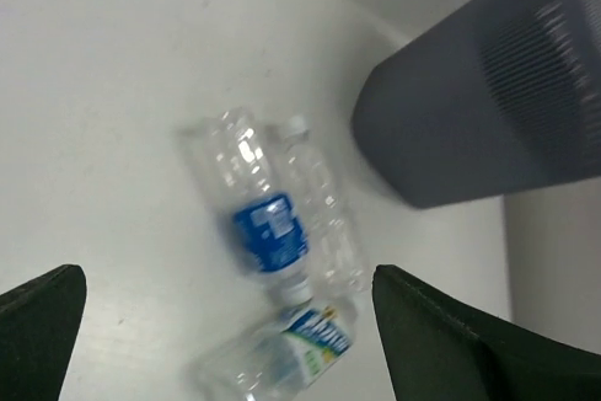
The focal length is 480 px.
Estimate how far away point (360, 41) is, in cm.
71.6
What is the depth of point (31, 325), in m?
0.113
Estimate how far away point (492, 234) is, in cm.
81.4
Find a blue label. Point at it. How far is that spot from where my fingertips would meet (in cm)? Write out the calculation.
Where the fingertips would meet: at (227, 274), depth ≈ 14.9 cm
Blue label: at (269, 226), depth ≈ 46.9 cm
Ahead = object depth - fingertip depth = 46.9 - 14.9 = 32.0 cm
Right of the fingertips ≈ 2.8 cm
Down from the fingertips ≈ -1.2 cm
Straight-line distance = sqrt(ahead^2 + right^2 + down^2) = sqrt(32.0^2 + 2.8^2 + (-1.2)^2) = 32.1 cm
